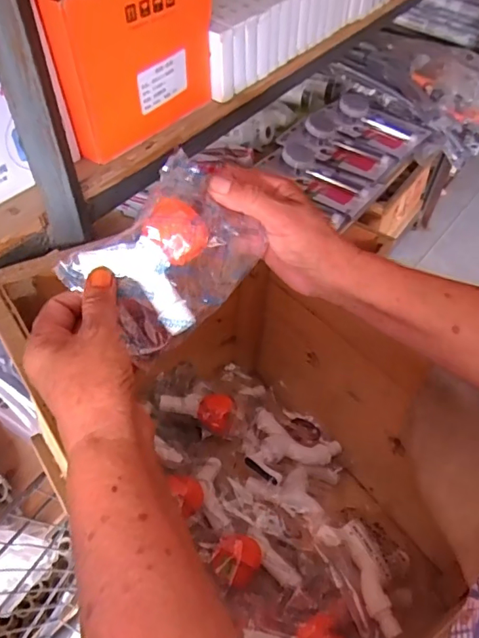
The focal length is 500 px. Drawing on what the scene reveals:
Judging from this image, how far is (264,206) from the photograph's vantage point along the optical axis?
34.7 cm

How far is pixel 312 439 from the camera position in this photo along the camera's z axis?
587mm

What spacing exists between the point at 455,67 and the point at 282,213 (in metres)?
1.339

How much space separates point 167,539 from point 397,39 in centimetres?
171.7

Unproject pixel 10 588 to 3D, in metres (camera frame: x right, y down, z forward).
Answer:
(-0.286, 0.337, 0.622)

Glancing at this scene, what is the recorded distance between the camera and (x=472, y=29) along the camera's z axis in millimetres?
1621

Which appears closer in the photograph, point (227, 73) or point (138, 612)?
point (138, 612)

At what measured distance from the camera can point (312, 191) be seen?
1256 mm

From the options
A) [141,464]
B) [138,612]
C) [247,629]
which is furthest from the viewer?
[247,629]

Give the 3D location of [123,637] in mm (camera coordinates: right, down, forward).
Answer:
(-44, 121, 189)

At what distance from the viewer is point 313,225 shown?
0.355 m

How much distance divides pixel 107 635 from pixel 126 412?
0.099 metres

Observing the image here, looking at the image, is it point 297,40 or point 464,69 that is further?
point 464,69

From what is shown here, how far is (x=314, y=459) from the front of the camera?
565 millimetres

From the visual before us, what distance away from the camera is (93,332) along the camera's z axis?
0.918 ft

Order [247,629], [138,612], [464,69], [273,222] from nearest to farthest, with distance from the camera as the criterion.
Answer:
1. [138,612]
2. [273,222]
3. [247,629]
4. [464,69]

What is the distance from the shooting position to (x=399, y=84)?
1.462 meters

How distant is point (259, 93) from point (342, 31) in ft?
0.687

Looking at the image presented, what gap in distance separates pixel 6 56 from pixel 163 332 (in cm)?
21.4

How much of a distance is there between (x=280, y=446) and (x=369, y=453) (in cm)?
9.8

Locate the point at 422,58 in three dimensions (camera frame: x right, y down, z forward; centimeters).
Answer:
(49.6, -70.8, 135.1)

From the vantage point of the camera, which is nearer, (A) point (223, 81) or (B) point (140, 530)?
(B) point (140, 530)

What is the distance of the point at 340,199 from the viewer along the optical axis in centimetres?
121.4
